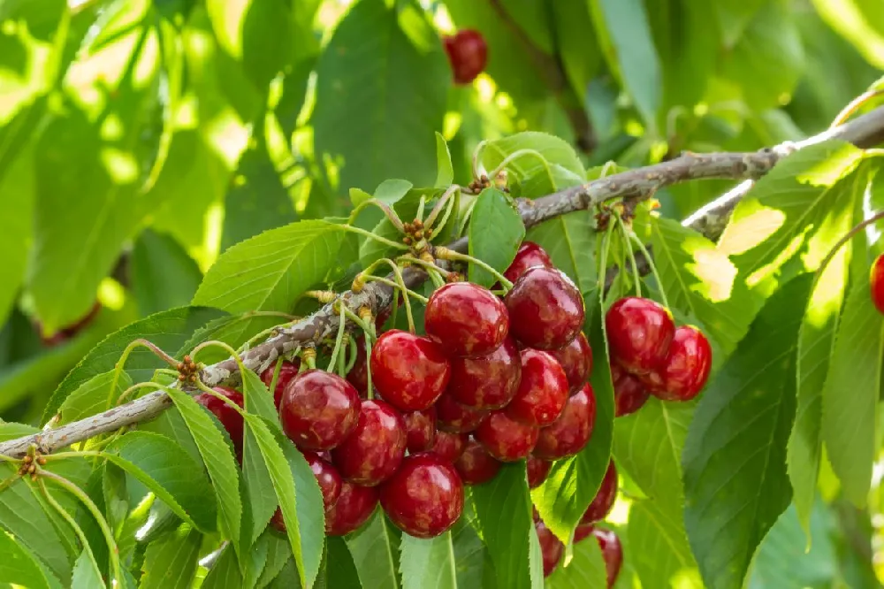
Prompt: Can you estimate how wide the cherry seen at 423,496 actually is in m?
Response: 0.024

